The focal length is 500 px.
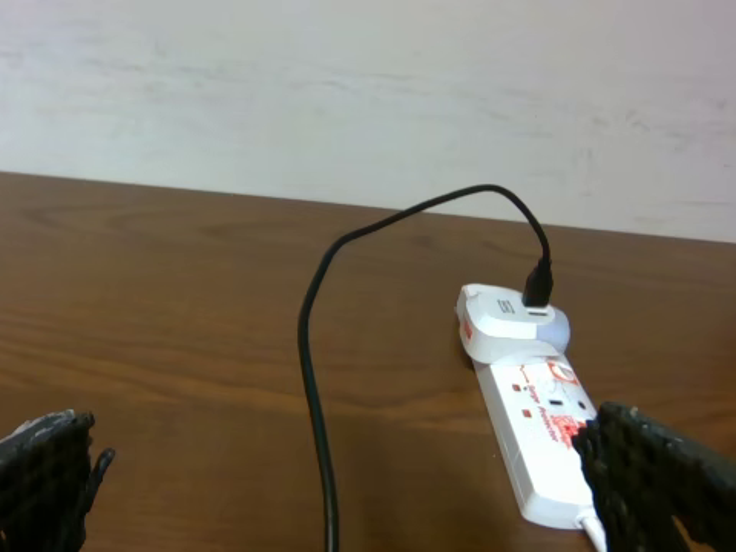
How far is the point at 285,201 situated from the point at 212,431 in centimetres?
36.2

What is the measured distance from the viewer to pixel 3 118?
0.551 m

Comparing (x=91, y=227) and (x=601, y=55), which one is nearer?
(x=91, y=227)

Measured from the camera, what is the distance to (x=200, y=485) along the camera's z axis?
268 millimetres

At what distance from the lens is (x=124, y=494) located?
257 millimetres

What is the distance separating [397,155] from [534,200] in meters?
0.181

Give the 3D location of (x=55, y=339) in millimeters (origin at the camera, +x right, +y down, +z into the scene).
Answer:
(-231, 47, 349)

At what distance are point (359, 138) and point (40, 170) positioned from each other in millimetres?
399

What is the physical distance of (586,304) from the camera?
0.488 meters

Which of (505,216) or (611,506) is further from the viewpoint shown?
(505,216)

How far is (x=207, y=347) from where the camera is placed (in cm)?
36.4

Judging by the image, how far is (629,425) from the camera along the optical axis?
0.087m

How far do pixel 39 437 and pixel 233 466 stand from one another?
0.220 m

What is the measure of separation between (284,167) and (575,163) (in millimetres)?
349

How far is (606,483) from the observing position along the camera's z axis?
95mm

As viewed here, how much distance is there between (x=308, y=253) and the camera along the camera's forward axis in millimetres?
505

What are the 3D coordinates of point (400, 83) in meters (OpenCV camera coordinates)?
(0.036, -0.215, 0.559)

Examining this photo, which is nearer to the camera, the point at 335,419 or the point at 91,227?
the point at 335,419

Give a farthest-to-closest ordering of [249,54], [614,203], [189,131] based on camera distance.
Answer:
[614,203] > [189,131] > [249,54]

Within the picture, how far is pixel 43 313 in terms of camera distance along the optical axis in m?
0.372

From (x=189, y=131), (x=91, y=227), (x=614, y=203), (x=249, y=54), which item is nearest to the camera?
(x=91, y=227)

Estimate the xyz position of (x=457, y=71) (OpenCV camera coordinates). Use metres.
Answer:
(0.097, -0.225, 0.555)

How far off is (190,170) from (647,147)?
54.5 centimetres
